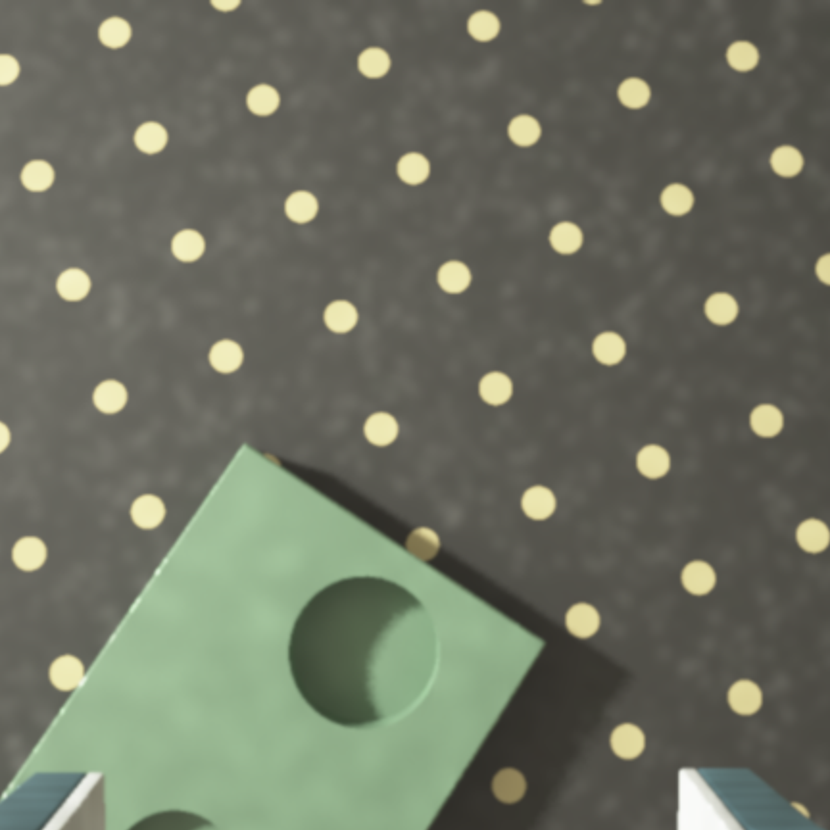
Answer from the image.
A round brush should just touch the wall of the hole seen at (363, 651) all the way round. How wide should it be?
approximately 29 mm
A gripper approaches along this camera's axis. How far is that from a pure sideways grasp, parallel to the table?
approximately 81 deg
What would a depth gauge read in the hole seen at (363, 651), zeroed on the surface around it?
approximately 9 mm
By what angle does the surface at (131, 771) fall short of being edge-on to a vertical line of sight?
approximately 90 deg
